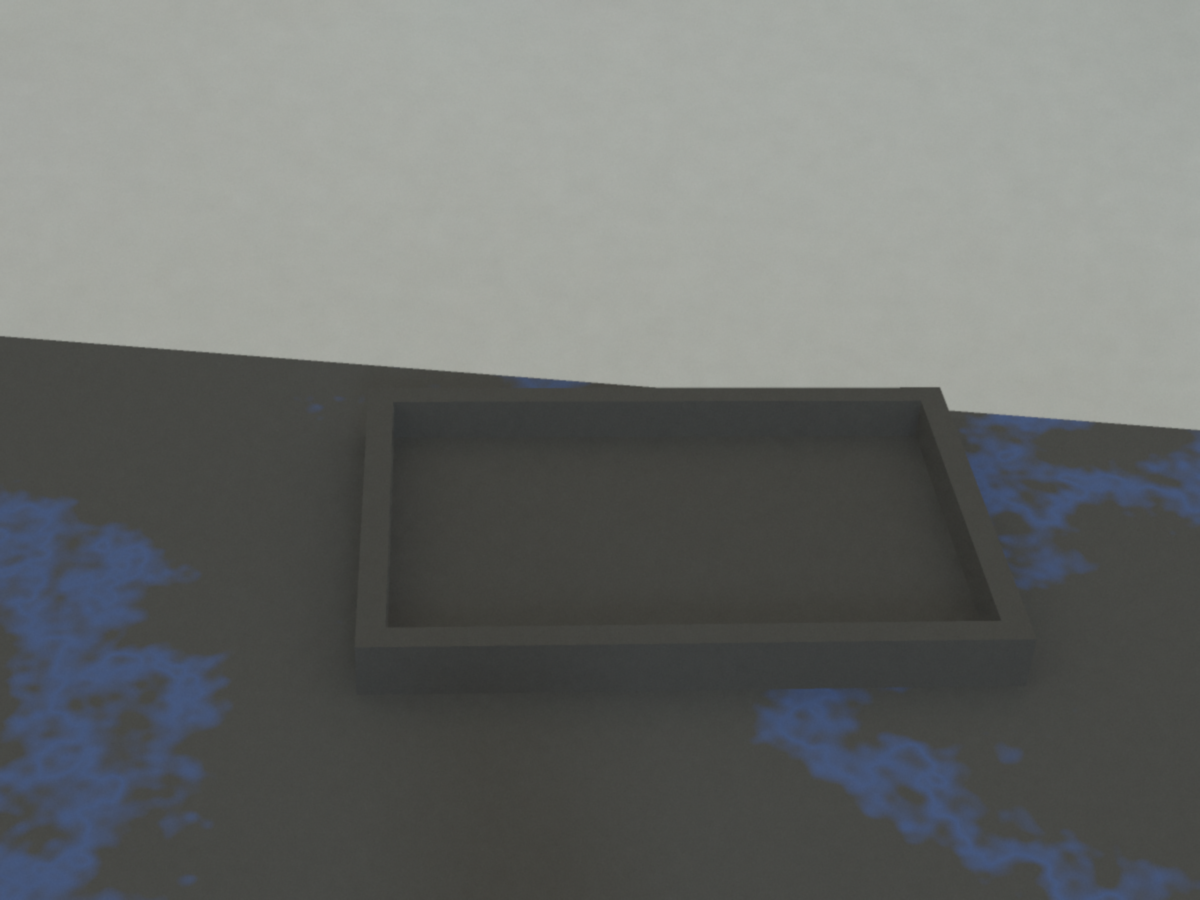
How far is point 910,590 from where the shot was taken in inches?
20.97

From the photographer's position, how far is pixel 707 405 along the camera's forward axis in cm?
58.3

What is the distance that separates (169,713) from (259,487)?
9.6 cm

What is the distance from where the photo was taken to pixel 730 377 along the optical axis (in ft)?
7.75

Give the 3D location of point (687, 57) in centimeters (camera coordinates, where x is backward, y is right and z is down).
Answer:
(-313.8, 14.0, -63.0)

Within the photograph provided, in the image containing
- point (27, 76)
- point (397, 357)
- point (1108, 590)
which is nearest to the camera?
point (1108, 590)

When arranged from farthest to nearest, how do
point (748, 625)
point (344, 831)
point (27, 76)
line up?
point (27, 76)
point (748, 625)
point (344, 831)

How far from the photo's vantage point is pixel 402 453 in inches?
22.66

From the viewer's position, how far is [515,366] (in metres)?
2.36

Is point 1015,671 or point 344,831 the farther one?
point 1015,671

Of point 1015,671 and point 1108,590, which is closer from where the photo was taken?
point 1015,671

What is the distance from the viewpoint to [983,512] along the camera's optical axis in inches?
21.34

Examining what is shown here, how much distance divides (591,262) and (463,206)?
22.7cm

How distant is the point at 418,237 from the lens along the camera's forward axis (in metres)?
2.61

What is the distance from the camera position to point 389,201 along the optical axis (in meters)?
2.69

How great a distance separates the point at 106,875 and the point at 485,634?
0.11m

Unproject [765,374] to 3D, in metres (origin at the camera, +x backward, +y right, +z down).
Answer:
(-2.370, 0.201, -0.092)

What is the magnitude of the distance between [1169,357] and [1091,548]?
197.6 cm

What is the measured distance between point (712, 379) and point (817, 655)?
1.87 metres

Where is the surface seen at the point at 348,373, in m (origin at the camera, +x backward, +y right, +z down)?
(-0.615, -0.079, -0.024)

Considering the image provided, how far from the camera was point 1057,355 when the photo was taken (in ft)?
7.99

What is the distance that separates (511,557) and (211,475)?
0.10 m
